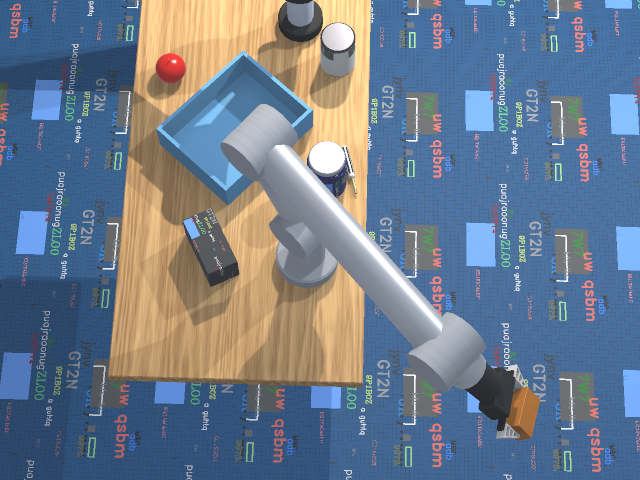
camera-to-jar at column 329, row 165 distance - 2.95 metres.
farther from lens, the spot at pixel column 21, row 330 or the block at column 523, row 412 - The spot at pixel column 21, row 330.
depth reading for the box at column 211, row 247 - 2.94 metres.
